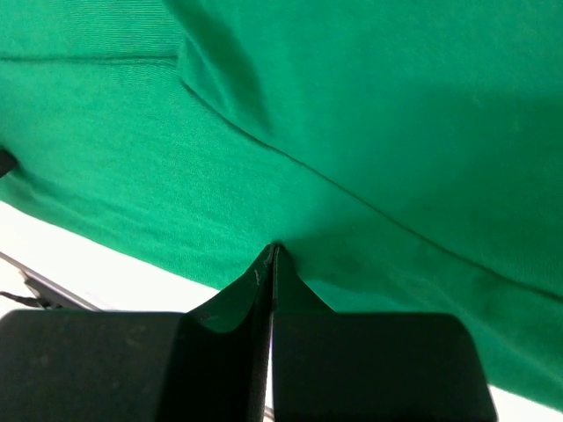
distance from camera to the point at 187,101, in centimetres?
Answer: 12.6 cm
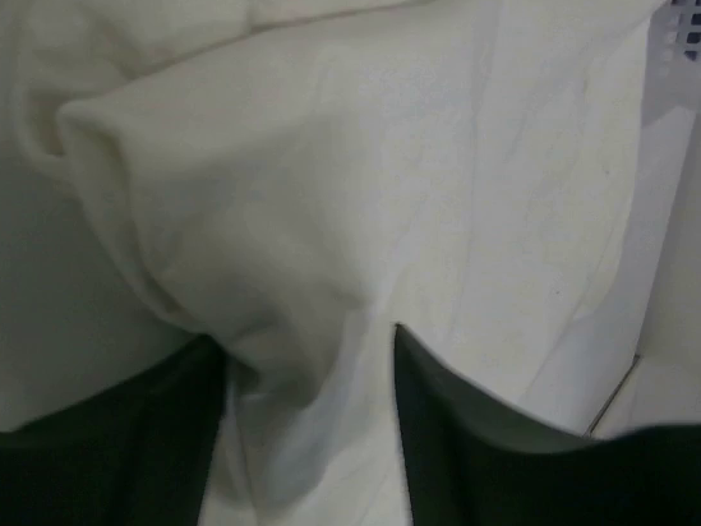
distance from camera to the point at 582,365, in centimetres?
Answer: 49.1 cm
